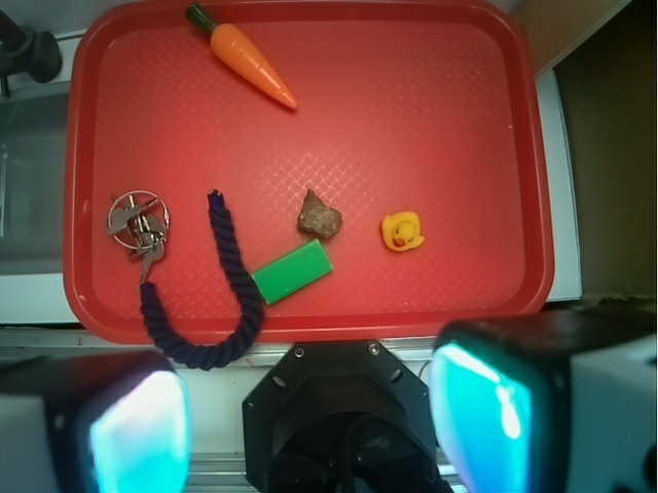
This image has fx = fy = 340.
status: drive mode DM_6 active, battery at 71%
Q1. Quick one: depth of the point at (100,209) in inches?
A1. Looks like 12 inches.

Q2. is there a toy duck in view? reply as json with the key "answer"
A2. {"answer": "yes"}

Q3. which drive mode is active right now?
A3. the active drive mode is DM_6.

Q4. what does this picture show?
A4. a red tray seen from above with a carrot, some keys, a dark blue rope, a green block, a brown rock and a yellow rubber duck on it.

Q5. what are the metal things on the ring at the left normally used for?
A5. they're keys, used for opening and closing locks.

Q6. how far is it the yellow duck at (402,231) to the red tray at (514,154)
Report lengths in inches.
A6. About 5 inches, straight-line.

